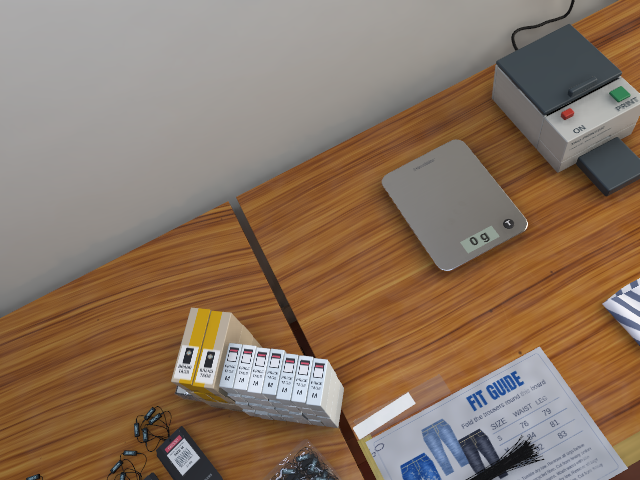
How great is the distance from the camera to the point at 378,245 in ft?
3.34

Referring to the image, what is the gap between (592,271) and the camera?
3.053ft

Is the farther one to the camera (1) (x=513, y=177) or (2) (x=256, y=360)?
(1) (x=513, y=177)

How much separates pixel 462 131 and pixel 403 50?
184 mm

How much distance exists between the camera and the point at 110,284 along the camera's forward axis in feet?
3.54

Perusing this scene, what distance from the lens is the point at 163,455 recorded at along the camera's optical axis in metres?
0.91

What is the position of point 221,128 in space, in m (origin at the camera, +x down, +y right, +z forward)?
(-0.195, -0.172, 1.032)

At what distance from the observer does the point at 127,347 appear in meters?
1.01

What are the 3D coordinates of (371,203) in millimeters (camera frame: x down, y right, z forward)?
(-66, 93, 1059)

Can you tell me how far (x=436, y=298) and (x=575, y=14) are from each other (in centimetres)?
71.5

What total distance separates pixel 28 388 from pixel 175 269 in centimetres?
31.8

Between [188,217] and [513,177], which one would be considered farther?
[188,217]

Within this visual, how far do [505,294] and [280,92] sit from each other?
509 mm

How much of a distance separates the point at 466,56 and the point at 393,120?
208 mm

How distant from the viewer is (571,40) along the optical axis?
39.97 inches

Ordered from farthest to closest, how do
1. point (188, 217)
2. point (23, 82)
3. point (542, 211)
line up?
point (188, 217), point (542, 211), point (23, 82)

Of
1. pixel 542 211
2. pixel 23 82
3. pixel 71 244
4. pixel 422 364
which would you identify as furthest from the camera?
pixel 71 244

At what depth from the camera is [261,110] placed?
1041 mm

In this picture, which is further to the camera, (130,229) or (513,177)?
(130,229)

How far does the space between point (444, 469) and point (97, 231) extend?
73.2 centimetres

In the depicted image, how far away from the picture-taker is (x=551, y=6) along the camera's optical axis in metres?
1.17

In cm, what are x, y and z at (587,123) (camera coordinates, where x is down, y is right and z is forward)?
(-18.7, 43.0, 94.7)

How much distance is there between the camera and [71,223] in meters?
1.05
